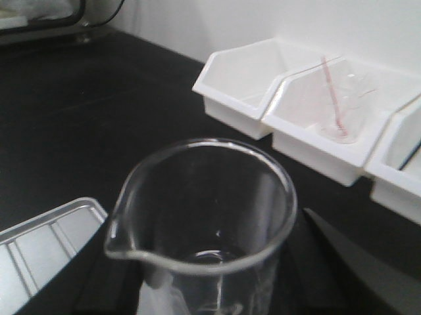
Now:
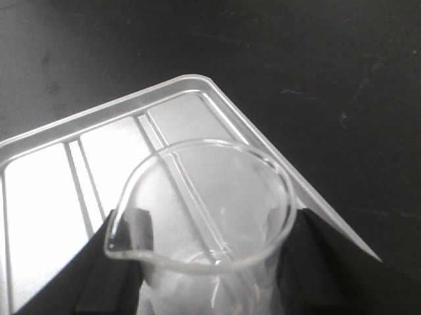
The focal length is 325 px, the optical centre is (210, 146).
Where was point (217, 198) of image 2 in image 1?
hidden
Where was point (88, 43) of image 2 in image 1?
[15, 176]
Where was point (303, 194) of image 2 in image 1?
hidden
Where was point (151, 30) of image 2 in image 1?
[59, 165]
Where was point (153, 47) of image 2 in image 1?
[60, 177]
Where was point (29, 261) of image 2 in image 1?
out of view
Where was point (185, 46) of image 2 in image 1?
[82, 176]
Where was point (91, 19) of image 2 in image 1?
[15, 157]
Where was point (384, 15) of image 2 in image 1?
hidden
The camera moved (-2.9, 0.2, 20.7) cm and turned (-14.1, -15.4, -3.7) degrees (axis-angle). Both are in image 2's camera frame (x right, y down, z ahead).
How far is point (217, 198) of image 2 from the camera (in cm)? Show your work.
Same point in image 1: hidden, so can't triangulate
Depth ≈ 14.5 cm
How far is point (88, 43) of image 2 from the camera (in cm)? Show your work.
Same point in image 1: (15, 176)
Lens distortion: small
With the camera's turn undone = (15, 176) rotated by (14.1, 15.4, 3.7) degrees = (119, 87)
Disparity in y = 87 − 43 = 44 px
Pixels from centre = 87 − 146 = -59 px
Depth = (focal length × move down − pixels from centre × move ahead) / disparity = (325 × 0.2 − (-59) × 20.7) / 44 = (65 − (-1221.3)) / 44 = 1286.3 / 44 = 29.2 cm
